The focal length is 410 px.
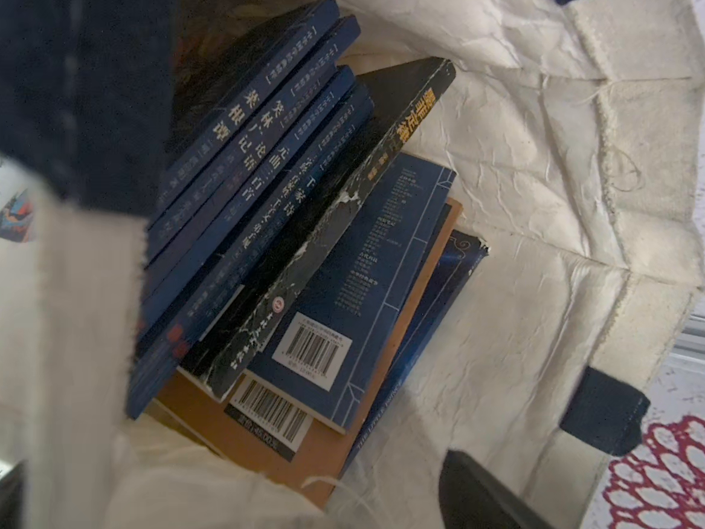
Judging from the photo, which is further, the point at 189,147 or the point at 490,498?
the point at 189,147

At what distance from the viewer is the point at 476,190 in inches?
11.31

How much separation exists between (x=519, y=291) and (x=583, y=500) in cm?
11.2

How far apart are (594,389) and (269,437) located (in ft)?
0.612

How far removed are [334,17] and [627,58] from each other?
10.7 centimetres

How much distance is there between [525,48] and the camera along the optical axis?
17.7cm

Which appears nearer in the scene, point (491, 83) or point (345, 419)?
point (345, 419)

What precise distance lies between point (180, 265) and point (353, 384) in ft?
0.344

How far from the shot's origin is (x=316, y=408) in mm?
200

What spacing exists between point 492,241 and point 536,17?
0.564 feet

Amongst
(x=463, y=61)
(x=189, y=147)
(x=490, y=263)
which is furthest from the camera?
(x=490, y=263)

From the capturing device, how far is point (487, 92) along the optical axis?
22.9cm

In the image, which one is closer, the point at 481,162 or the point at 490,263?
the point at 481,162

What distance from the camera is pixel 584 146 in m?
0.209

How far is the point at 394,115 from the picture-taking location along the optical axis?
0.678 ft

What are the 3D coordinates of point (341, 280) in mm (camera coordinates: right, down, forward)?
(-9, 8, 234)

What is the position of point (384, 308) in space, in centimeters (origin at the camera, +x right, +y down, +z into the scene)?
(1.4, 2.2, 22.9)

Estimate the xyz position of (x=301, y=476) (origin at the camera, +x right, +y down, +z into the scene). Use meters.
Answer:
(-0.025, 0.092, 0.193)

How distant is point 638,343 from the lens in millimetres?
265

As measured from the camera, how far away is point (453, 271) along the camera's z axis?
302 millimetres

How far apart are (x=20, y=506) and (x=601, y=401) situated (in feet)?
0.921

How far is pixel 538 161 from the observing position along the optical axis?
24.2 cm

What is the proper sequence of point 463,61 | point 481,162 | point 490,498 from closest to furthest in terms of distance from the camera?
point 490,498 → point 463,61 → point 481,162
